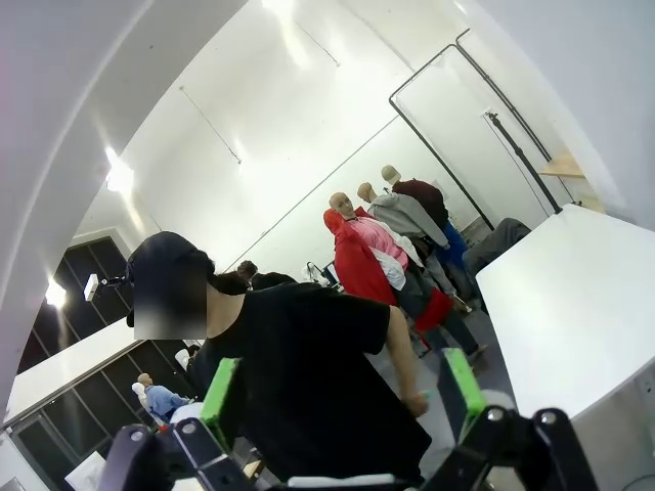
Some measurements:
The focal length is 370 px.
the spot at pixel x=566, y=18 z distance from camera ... 0.82 m
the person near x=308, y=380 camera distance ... 0.82 m
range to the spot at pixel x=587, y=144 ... 1.11 m
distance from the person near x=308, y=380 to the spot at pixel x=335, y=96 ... 4.72 m
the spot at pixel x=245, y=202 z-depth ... 5.40 m
